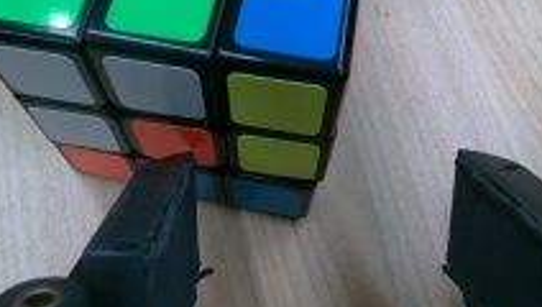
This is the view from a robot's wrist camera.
**Question:** what's the real distance the table at pixel column 530, row 1 to pixel column 236, row 280
**Answer:** ~11.8 cm

**Question:** Where along the depth axis is the puzzle cube at pixel column 177, row 11, counting from the camera?
**Answer:** ~6.9 cm

**Question:** Which is nearest the camera out of pixel column 57, row 72 and the table at pixel column 530, row 1?
**Answer:** Pixel column 57, row 72

**Question:** Please tell me the depth of pixel column 325, row 251 as seen from the camera.
**Answer:** ~12.5 cm

**Question:** Give the depth of pixel column 364, row 259 relative to the camera.
**Answer:** ~12.5 cm

**Question:** What's the z-distance of pixel column 525, row 198 from the camera?
**Answer:** ~7.7 cm

**Question:** Tell me: pixel column 522, row 246 or pixel column 1, row 185, which is nearer the camera?
**Answer:** Pixel column 522, row 246

**Question:** distance from camera to pixel column 236, row 280?
**Answer:** ~12.1 cm

